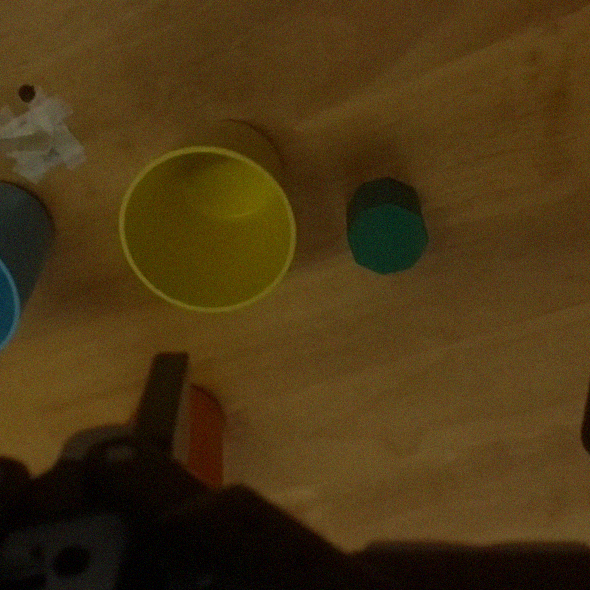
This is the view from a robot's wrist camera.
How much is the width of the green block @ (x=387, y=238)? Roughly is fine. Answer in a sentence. It measures about 4 cm.
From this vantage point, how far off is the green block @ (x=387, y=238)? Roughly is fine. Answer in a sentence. It's 36 cm away.
